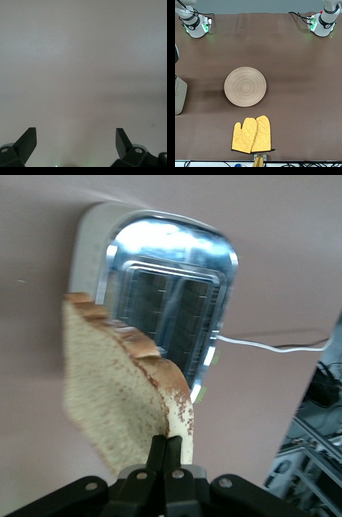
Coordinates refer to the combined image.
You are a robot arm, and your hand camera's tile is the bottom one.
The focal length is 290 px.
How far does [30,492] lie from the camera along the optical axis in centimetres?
57.8

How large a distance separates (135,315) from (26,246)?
203 millimetres

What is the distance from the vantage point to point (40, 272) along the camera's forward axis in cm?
40.7

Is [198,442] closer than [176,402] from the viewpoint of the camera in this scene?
No

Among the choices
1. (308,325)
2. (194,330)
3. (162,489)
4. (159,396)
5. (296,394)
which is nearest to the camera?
(162,489)

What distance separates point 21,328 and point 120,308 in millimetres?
222

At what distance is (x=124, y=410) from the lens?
180 millimetres

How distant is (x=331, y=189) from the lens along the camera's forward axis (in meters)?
0.54

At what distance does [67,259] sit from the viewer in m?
0.41

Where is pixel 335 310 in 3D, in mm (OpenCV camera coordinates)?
(423, -92, 716)

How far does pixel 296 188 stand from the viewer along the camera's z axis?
0.51 meters

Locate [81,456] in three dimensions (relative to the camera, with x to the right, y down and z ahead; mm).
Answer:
(-180, 223, 590)

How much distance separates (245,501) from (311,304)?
26.22 inches

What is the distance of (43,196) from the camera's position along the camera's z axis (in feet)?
1.21

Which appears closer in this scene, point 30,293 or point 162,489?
point 162,489

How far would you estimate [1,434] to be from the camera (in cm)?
49.5

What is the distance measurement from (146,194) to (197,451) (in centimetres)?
60.2

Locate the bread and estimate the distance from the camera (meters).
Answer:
[118,389], 0.181 meters
